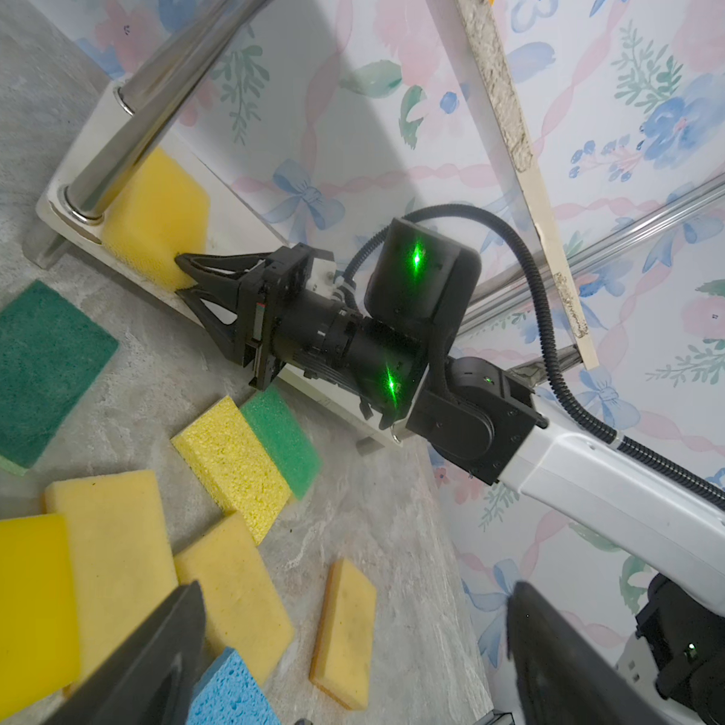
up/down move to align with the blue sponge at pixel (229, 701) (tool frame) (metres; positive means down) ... 0.229
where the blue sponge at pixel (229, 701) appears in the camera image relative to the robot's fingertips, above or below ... below
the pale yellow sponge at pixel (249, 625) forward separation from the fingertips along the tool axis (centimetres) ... 15.1
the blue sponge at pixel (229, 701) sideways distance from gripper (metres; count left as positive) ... 0.085
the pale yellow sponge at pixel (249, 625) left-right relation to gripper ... left
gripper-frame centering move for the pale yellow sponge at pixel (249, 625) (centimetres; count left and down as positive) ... (8.4, 23.5)
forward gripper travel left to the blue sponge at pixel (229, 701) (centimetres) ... 9.6
